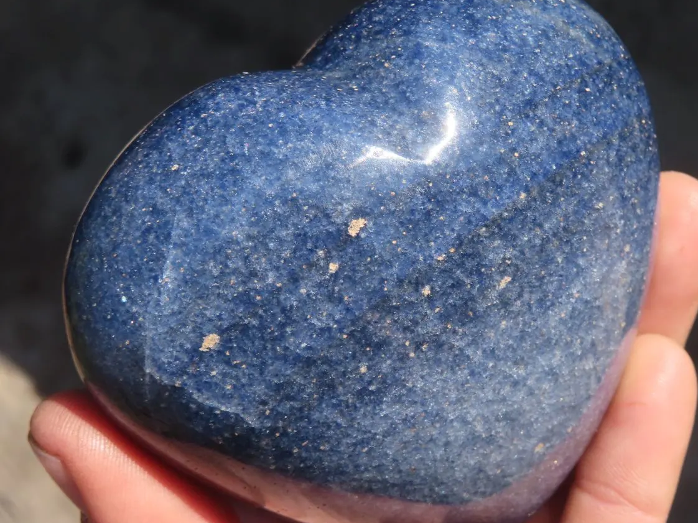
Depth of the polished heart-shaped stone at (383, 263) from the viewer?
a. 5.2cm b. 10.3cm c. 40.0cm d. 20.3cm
d
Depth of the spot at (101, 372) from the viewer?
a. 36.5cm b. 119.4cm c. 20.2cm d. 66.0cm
c
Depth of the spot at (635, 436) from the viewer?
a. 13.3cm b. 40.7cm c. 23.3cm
c
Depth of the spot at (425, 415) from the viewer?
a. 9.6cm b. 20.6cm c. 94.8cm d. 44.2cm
b
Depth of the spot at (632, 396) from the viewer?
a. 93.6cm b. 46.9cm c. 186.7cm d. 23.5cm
d
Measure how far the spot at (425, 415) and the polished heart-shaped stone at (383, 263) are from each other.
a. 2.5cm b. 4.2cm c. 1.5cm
a
